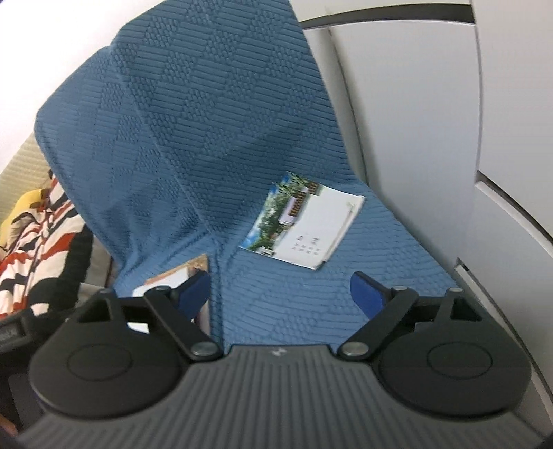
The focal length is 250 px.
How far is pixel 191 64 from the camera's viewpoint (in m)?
0.41

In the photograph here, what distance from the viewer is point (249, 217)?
0.59m

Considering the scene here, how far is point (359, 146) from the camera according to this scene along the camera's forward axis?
649mm

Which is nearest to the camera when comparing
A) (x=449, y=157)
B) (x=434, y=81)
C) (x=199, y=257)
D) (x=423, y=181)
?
(x=434, y=81)

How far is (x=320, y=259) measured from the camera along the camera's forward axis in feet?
1.46

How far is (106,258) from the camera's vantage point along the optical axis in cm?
65.3

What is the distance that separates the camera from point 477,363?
0.130ft

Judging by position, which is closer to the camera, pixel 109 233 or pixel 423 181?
pixel 423 181

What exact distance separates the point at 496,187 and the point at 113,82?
734 millimetres

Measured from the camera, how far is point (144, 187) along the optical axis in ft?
1.84

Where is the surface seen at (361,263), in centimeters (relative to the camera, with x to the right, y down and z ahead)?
(13.5, 8.6, 41.4)

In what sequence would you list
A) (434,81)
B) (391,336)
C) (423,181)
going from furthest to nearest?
(423,181), (434,81), (391,336)

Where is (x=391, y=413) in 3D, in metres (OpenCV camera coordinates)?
(0.021, 0.038, 0.034)

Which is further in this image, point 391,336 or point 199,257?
point 199,257

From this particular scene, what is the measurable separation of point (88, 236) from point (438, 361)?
85.9 centimetres

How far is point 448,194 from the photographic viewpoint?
0.39 m

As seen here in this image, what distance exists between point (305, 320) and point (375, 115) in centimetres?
43.4

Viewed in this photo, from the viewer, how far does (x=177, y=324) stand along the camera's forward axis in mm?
67

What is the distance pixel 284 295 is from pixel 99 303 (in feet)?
1.24

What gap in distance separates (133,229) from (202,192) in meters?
0.27

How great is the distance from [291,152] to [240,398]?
533 mm

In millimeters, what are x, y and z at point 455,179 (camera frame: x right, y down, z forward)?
(292, -55, 357)

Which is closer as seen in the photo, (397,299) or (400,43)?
(397,299)
